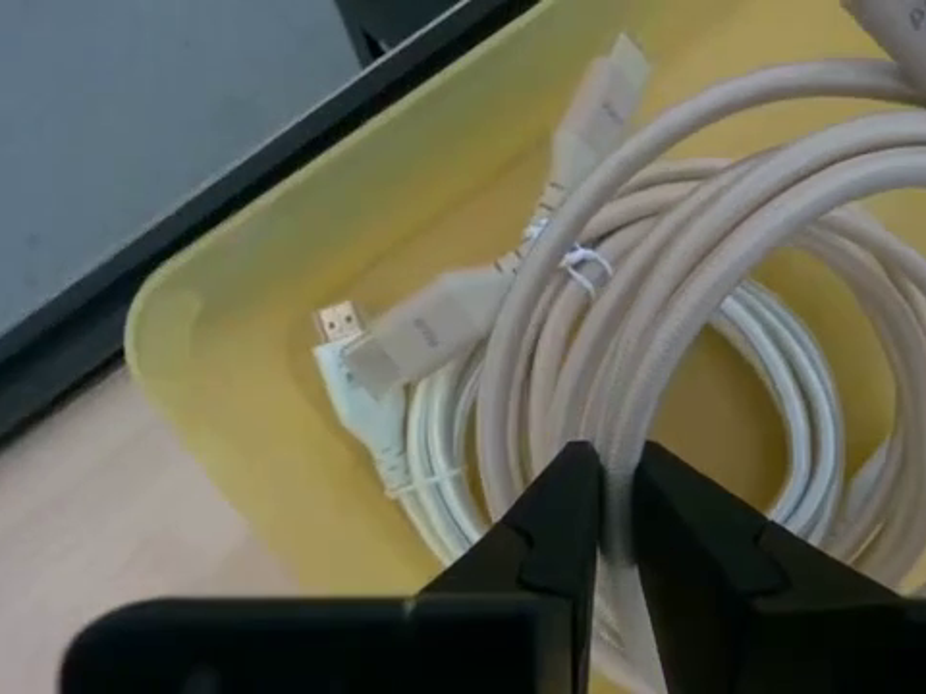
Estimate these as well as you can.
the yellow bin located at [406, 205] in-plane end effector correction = 49 mm left / 36 mm up
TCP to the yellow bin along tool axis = 75 mm
